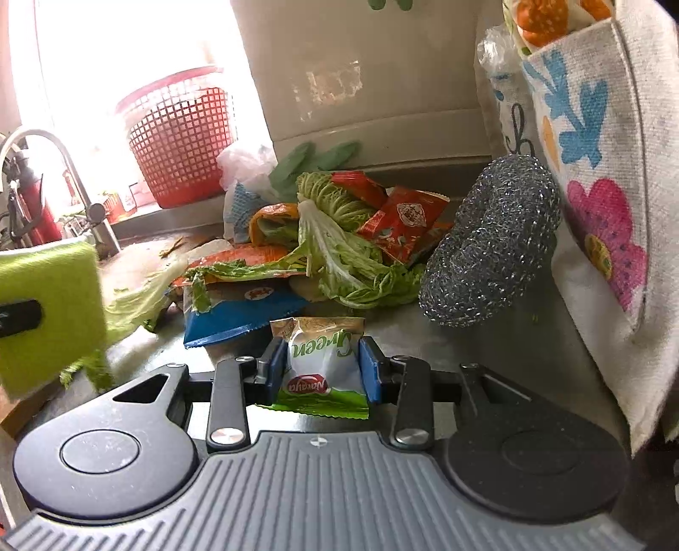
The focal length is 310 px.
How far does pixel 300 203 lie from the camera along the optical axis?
0.924 ft

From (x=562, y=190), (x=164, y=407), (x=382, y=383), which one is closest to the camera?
(x=164, y=407)

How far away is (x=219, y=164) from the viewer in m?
0.457

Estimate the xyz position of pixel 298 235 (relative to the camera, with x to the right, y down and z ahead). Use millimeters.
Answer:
(-18, -26, 247)

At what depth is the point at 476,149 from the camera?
0.308 meters

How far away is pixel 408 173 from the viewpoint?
1.113 feet

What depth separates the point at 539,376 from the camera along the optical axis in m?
0.120

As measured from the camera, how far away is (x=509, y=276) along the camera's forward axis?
0.431 feet

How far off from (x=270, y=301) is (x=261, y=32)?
35.0cm

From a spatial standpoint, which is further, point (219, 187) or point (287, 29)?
point (219, 187)

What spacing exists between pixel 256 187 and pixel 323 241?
150 mm

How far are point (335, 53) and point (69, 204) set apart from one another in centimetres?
104.6

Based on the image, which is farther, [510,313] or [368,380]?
[510,313]

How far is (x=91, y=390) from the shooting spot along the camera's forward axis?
18.6 cm

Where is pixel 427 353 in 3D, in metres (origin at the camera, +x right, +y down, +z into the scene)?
(0.056, 0.045, 0.158)

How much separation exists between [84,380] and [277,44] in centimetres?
42.5

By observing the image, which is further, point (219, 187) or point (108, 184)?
point (108, 184)

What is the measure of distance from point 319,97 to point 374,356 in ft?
1.127

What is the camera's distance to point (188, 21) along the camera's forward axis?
0.486 meters

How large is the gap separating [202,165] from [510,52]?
17.17 inches

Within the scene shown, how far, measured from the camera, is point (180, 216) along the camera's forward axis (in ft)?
1.663

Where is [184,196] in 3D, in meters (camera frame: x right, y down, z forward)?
(-0.220, -0.117, 0.467)

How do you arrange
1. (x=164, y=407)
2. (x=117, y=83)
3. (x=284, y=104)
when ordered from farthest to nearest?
(x=117, y=83), (x=284, y=104), (x=164, y=407)
